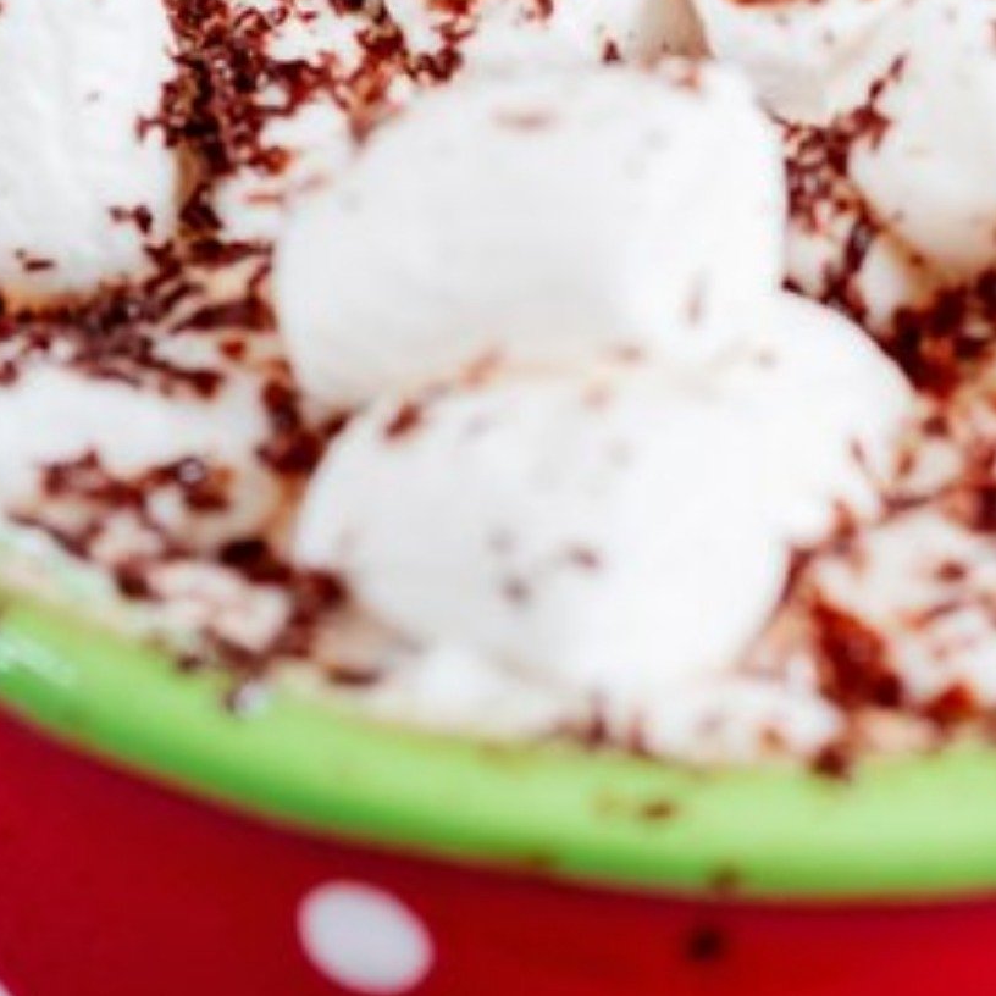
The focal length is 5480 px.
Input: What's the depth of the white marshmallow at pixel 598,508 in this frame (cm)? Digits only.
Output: 21.1
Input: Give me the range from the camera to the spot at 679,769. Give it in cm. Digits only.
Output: 20.9
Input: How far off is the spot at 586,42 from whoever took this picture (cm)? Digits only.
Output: 23.7
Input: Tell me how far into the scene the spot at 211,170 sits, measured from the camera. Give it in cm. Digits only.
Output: 23.5
